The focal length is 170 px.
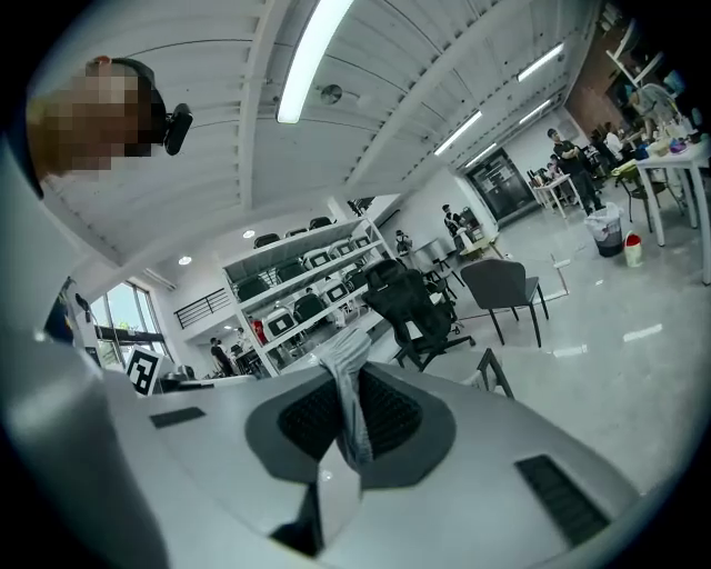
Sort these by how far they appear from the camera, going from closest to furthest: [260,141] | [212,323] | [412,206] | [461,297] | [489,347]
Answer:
1. [489,347]
2. [260,141]
3. [461,297]
4. [412,206]
5. [212,323]

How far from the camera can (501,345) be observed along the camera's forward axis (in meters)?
1.16

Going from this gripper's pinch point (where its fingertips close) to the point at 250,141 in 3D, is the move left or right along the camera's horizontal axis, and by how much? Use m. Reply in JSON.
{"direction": "left", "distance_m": 0.989}

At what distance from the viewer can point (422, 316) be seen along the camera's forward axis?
128.2 centimetres

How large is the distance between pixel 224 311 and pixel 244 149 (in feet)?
22.65

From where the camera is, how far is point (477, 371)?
0.46 metres

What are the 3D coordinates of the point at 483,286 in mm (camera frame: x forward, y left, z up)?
(1014, -904, -43)

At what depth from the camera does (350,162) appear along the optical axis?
2.60 meters

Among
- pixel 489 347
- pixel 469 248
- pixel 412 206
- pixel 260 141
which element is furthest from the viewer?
pixel 412 206

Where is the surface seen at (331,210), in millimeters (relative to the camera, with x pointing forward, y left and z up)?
(2940, 436, 1279)

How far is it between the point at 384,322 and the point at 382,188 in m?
3.13

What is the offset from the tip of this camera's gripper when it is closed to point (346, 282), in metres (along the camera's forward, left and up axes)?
(1.997, 0.110, 0.019)

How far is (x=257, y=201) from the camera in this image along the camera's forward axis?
7.087 feet

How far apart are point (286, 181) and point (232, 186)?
31.24 inches

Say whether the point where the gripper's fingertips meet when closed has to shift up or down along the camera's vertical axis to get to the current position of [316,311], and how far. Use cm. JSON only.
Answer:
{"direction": "down", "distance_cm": 29.9}

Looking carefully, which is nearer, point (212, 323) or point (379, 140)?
point (379, 140)

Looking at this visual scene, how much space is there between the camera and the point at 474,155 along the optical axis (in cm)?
367.6

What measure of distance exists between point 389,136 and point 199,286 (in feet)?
26.31

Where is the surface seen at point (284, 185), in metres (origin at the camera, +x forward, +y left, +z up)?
(2.273, 1.081, 1.463)

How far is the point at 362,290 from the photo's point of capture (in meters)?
1.98

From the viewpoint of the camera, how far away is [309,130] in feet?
5.23

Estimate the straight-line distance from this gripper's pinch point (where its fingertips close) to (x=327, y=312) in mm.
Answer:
1619

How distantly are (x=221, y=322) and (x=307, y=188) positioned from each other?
657.4 cm

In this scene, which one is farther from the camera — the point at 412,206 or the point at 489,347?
the point at 412,206

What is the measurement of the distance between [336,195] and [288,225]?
3.14 metres

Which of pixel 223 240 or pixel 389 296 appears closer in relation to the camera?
pixel 389 296

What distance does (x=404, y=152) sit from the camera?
9.727ft
